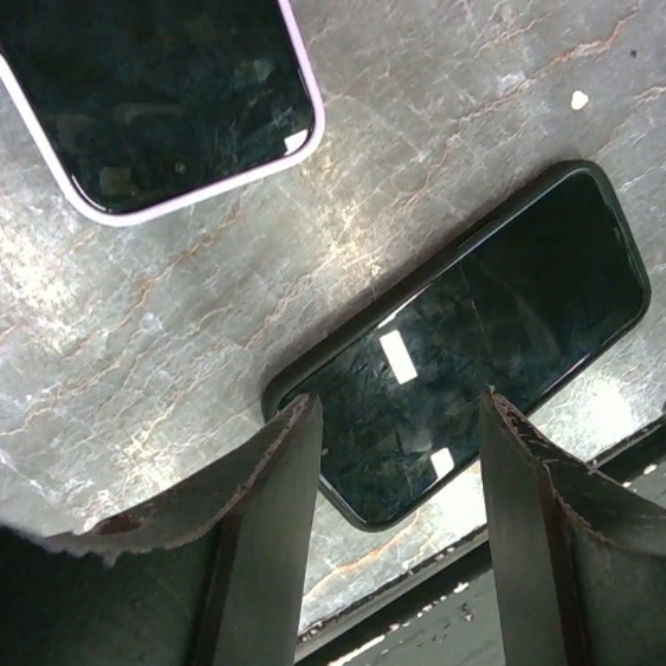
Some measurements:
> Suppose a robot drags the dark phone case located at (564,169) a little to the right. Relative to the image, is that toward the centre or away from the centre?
Away from the centre
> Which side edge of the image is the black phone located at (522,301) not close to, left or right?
Left
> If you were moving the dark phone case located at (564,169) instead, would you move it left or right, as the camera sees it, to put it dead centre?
Left
